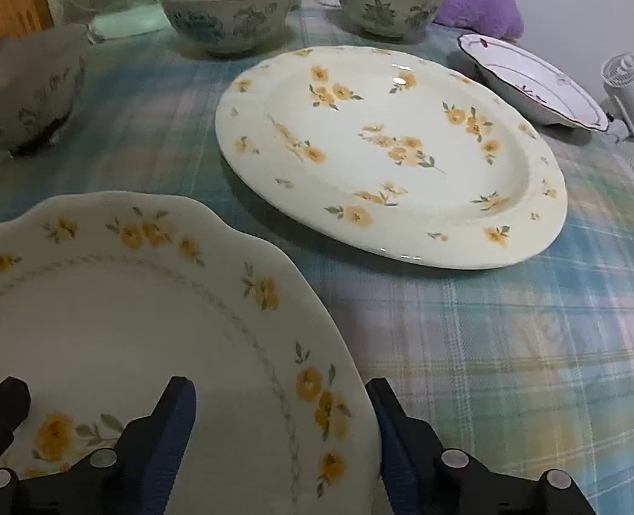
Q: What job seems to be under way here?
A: Picking up or placing dishes
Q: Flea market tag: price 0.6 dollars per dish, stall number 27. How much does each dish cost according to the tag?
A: 0.6 dollars
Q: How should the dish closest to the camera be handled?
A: Hold it gently but securely by the rim and keep it level so it doesn't chip or slip.
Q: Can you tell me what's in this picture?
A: Floral-patterned plates and bowls sit on a pastel plaid tablecloth, with dark gripper fingers around the edge of the nearest plate.
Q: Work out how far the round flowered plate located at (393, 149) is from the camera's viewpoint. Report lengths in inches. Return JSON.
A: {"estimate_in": 8.5}
